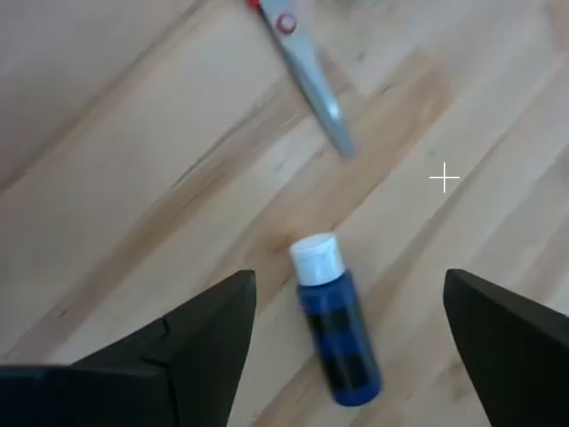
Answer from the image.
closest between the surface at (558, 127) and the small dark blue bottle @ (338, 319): the small dark blue bottle @ (338, 319)
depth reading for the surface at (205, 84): 206 mm
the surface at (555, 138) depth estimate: 260 mm
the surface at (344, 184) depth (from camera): 229 mm
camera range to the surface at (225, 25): 205 mm
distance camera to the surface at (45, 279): 201 mm
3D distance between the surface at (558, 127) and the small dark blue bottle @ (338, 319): 213 mm
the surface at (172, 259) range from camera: 213 mm
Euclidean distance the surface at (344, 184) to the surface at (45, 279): 166 mm
